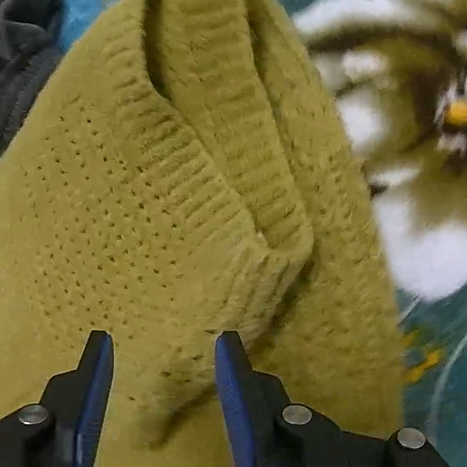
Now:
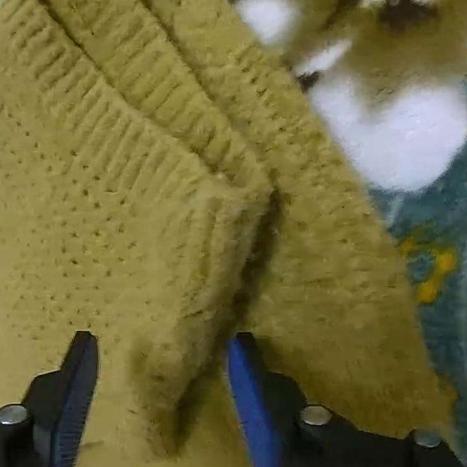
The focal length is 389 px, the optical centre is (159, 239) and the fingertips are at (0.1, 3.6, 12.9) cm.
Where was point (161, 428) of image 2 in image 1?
[152, 422]
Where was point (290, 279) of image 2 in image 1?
[318, 340]
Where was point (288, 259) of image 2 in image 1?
[322, 326]
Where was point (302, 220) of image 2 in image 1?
[342, 300]
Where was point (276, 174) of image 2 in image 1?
[333, 257]
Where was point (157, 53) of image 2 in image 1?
[259, 123]
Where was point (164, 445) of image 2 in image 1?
[149, 438]
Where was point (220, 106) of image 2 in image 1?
[301, 190]
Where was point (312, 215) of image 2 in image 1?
[351, 298]
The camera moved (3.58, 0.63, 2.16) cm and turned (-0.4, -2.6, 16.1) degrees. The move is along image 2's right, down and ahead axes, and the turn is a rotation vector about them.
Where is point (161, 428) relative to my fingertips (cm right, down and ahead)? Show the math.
Same point in image 1: (152, 422)
Lens distortion: too large to triangulate
Depth ≈ 15.4 cm
Right of the camera ≈ 0.1 cm
Down from the camera ≈ 8.2 cm
From the fingertips = (right, down, depth) − fingertips = (0.1, 8.2, 15.4) − (0.1, 3.6, 12.9) = (0.0, 4.6, 2.5) cm
Would the fingertips close on that exact spot? no
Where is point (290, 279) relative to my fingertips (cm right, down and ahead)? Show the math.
Same point in image 1: (318, 340)
Lens distortion: too large to triangulate
Depth ≈ 11.9 cm
Right of the camera ≈ 4.2 cm
Down from the camera ≈ 1.3 cm
From the fingertips = (right, down, depth) − fingertips = (4.2, 1.3, 11.9) − (0.1, 3.6, 12.9) = (4.1, -2.3, -1.0) cm
Would the fingertips close on that exact spot? no
